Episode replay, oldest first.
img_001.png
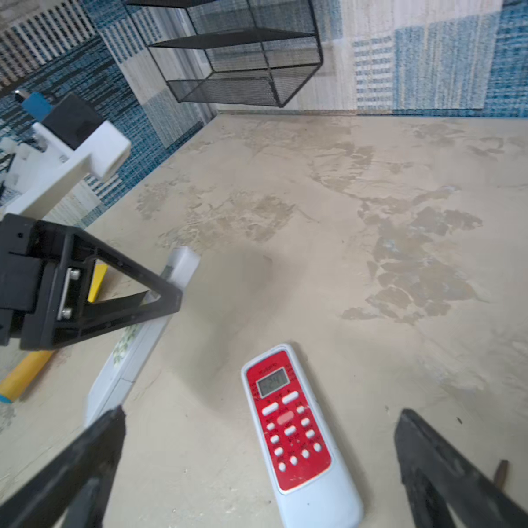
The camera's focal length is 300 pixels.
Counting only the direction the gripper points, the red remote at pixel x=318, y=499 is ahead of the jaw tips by 4.9 centimeters.
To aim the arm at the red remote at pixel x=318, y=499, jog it 4.0 centimeters right and 13.6 centimeters down.
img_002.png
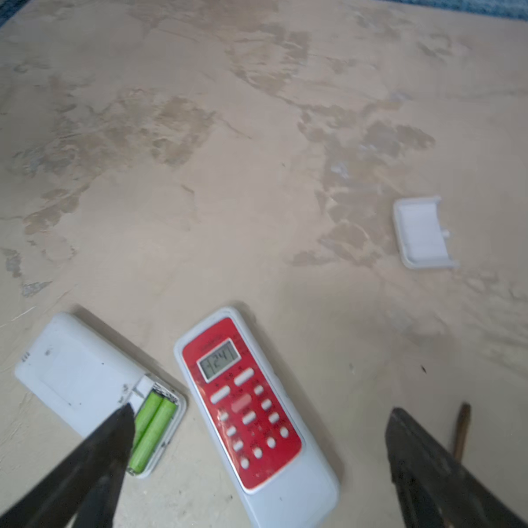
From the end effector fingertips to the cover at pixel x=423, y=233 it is 20.4 centimeters.
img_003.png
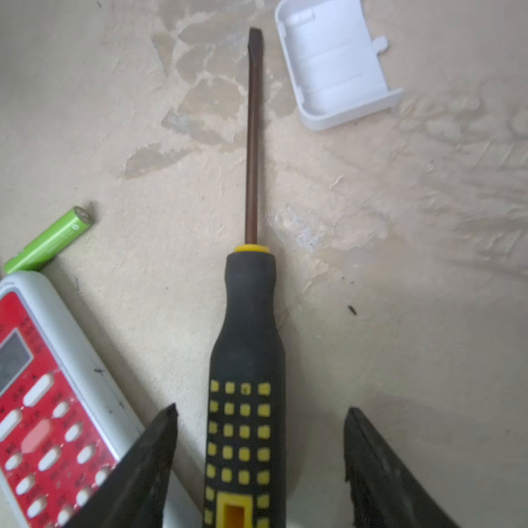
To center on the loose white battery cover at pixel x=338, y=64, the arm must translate right.
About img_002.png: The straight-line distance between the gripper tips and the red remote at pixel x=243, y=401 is 10.5 centimeters.
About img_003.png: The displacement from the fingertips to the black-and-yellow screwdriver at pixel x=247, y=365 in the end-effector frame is 0.3 centimeters left, 1.8 centimeters up and 0.7 centimeters forward.
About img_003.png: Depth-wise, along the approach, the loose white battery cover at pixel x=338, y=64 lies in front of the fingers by 8.1 centimeters.
